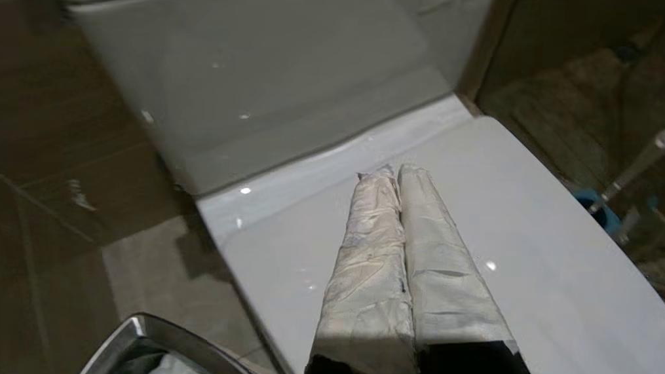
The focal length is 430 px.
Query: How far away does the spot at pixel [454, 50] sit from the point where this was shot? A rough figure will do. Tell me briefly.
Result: Depth: 53 cm.
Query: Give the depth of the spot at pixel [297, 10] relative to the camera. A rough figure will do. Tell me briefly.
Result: It's roughly 38 cm from the lens.
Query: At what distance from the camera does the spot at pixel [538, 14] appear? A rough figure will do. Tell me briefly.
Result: Somewhere near 90 cm.
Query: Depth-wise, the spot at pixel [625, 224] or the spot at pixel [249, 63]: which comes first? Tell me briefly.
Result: It looks like the spot at pixel [249, 63] is nearer.
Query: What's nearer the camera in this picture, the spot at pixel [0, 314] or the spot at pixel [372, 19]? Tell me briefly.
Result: It looks like the spot at pixel [372, 19] is nearer.
